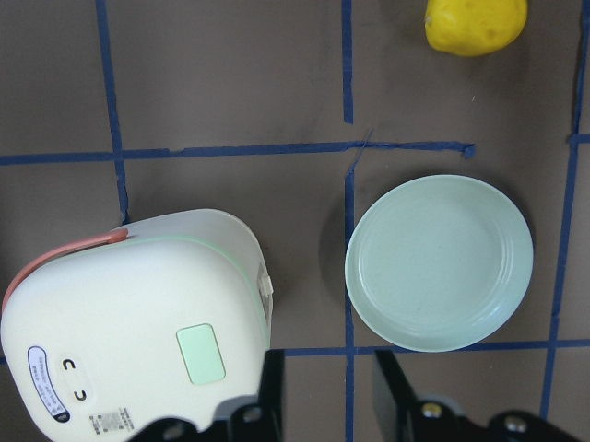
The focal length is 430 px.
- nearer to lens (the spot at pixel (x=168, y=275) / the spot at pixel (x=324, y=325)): The spot at pixel (x=168, y=275)
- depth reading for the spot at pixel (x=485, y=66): 433 millimetres
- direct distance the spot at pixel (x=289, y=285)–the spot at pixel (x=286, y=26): 276 millimetres
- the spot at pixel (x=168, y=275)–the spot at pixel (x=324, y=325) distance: 251 millimetres
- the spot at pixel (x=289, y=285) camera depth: 487 millimetres
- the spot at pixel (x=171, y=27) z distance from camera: 424 millimetres
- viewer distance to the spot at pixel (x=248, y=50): 429 millimetres
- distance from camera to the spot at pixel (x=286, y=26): 424 millimetres
